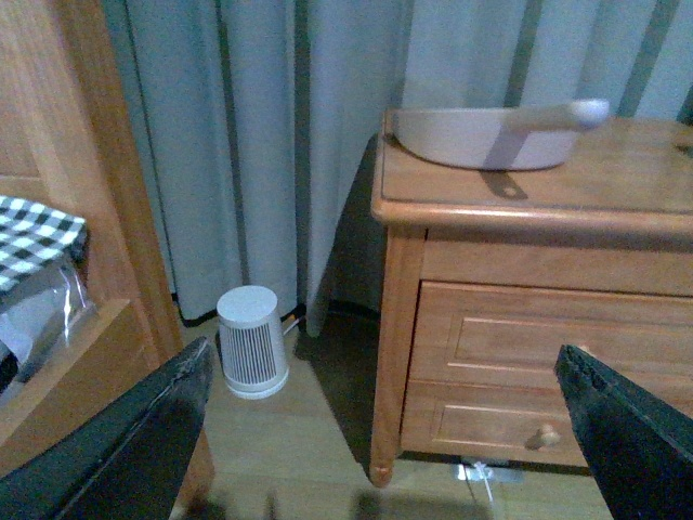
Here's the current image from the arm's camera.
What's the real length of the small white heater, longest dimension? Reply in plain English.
It's 0.214 meters long.

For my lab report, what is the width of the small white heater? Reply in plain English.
Just about 0.114 meters.

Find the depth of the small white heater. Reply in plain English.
0.774 meters from the camera.

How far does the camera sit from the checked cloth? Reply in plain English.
That's 0.377 meters.

